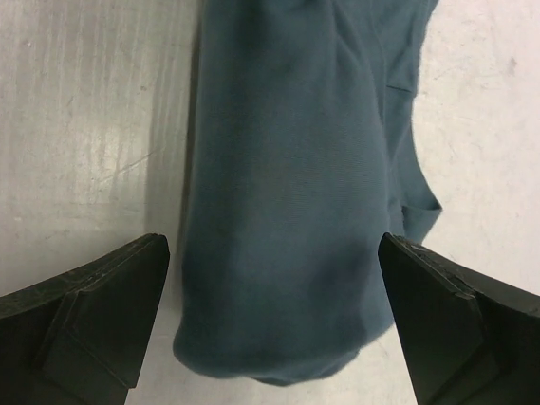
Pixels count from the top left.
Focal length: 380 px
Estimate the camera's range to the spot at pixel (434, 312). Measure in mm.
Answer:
104mm
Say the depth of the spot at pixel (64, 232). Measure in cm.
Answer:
14cm
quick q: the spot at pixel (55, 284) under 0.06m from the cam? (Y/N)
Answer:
N
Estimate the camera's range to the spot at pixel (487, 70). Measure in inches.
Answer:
12in
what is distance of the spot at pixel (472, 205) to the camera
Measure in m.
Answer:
0.31m
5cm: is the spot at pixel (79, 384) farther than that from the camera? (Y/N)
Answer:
Y
